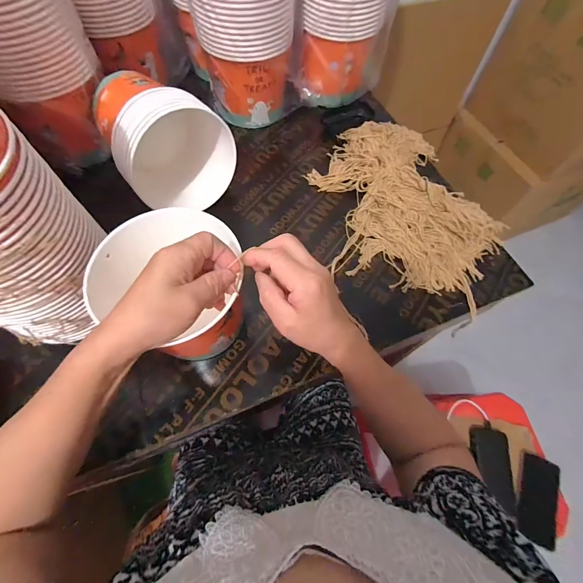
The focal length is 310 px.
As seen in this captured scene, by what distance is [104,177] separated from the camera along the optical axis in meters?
0.568

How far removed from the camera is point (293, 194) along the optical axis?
553 millimetres

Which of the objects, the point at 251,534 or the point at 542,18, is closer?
the point at 251,534

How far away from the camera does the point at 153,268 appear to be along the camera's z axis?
0.244 metres

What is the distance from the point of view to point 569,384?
4.178ft

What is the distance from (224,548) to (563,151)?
139.6 cm

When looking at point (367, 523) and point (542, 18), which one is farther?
point (542, 18)

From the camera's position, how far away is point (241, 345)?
1.412 ft

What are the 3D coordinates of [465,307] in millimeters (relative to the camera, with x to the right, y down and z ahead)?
(263, 25, 462)

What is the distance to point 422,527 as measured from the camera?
0.252 meters

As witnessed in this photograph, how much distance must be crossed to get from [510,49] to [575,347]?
114.4 centimetres

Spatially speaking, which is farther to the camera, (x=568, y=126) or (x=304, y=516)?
(x=568, y=126)

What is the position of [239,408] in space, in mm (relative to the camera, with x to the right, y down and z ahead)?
(-69, 154, 400)

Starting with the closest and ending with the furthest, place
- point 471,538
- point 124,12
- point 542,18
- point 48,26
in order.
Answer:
point 471,538 < point 48,26 < point 124,12 < point 542,18

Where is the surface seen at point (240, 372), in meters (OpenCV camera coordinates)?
(-0.069, 0.110, 0.411)

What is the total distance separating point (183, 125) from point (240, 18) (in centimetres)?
17.6

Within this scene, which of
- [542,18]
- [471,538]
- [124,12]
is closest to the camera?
[471,538]

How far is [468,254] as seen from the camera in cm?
49.1

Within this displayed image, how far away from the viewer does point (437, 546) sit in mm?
231

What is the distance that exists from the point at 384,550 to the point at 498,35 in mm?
1556

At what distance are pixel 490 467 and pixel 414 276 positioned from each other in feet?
1.624

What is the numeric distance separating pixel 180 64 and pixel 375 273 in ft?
2.051

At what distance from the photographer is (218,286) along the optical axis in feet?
0.919
